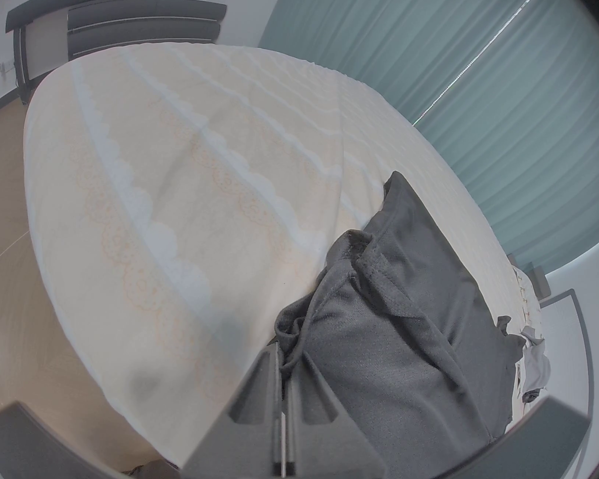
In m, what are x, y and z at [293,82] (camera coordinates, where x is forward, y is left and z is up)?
(0.326, 0.006, 0.315)

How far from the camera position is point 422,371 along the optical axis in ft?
0.422

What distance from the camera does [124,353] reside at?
0.178 ft

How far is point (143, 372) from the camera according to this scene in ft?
0.179

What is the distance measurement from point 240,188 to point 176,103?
12.2 cm

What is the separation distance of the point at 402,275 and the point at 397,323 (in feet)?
0.157

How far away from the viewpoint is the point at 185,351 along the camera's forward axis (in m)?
0.068

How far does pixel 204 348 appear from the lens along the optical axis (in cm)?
7.2

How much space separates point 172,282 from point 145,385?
1.96 inches

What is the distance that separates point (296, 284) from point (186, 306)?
0.202 ft

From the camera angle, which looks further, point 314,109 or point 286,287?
point 314,109

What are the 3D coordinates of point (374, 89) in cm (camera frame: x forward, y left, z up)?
(122.4, -59.8, 115.6)

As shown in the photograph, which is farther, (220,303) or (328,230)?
(328,230)

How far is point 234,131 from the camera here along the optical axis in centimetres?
15.3

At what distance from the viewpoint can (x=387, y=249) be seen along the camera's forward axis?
16.7 cm

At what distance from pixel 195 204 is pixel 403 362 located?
187mm

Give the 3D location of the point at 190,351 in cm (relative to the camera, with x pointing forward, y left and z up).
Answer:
(6.9, 4.8, -5.0)

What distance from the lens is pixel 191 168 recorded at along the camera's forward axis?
0.114m

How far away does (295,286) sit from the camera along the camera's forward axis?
0.111 m

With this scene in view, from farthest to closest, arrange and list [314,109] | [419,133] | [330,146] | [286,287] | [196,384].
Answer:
[419,133]
[314,109]
[330,146]
[286,287]
[196,384]

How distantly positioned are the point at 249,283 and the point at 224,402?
2.37 inches

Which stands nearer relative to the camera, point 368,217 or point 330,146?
point 368,217

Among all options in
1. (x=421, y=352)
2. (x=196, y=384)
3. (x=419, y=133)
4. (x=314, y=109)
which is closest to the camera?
(x=196, y=384)
